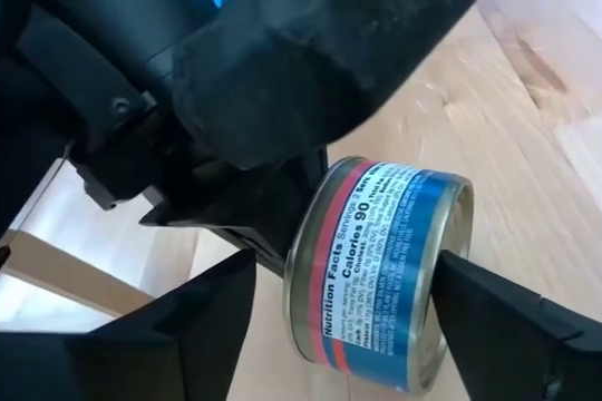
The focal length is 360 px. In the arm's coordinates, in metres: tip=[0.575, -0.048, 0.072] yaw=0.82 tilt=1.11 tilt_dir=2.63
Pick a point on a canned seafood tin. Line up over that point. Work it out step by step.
Canned seafood tin: at (390, 212)
Spot straight below the gripper: (404, 341)
Error right in the picture ~ 0.019 m (measured in the arm's xy plane; from this camera angle, the point appears left of the landing spot)
Error up in the picture ~ 0.006 m
Picture right, in the arm's axes = (cos(yaw), sin(yaw)) = (cos(0.82), sin(0.82)) = (0.682, 0.731)
Picture up, in the arm's axes = (-sin(yaw), cos(yaw)) = (-0.731, 0.682)
Move = error right * picture right + error up * picture up = 0.019 * (0.682, 0.731) + 0.006 * (-0.731, 0.682) = (0.009, 0.018) m
Goal = tip + move = (0.575, -0.048) + (0.009, 0.018) = (0.584, -0.030) m
Distance to move = sqrt(0.009**2 + 0.018**2) = 0.02012 m
Lined up to begin with (within 0.02 m)? 0.02012 >= 0.02, so no
